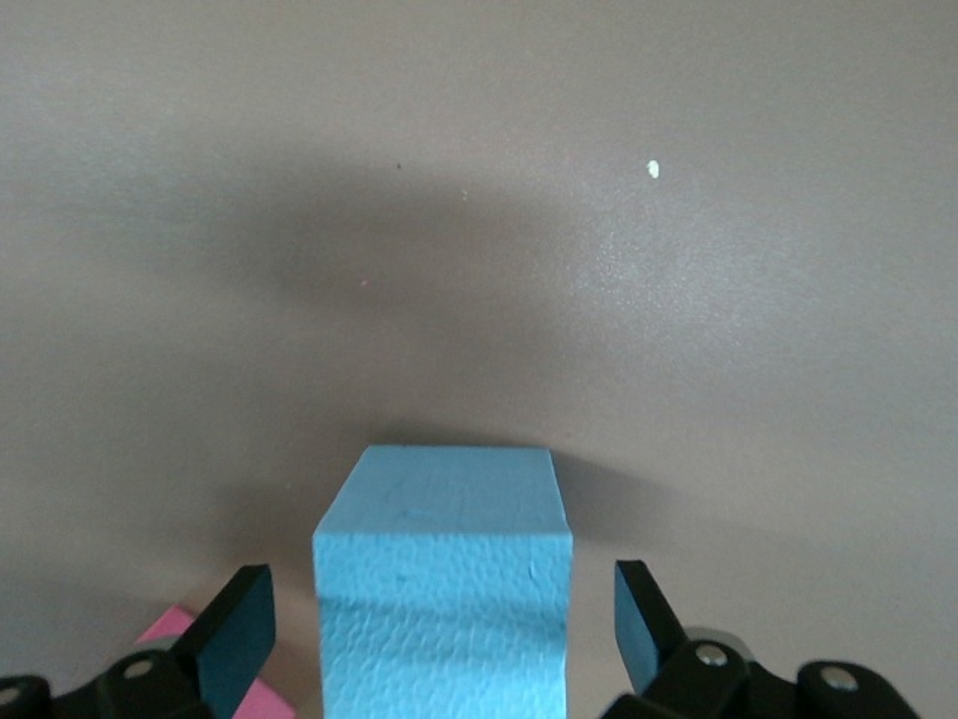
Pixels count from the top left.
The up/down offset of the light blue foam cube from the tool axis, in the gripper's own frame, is 2.4 centimetres up.
